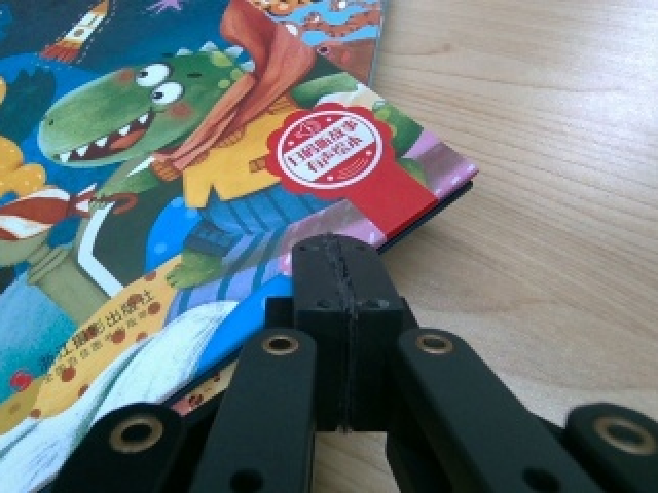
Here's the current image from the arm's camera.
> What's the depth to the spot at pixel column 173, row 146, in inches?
5.0 inches.
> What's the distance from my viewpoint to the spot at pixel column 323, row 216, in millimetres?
105 millimetres.
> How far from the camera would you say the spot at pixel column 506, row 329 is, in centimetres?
12.9 centimetres.
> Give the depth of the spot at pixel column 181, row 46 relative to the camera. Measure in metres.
0.163 metres.
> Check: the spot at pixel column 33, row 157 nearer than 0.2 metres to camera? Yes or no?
Yes.
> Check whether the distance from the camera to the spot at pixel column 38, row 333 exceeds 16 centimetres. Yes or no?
No.
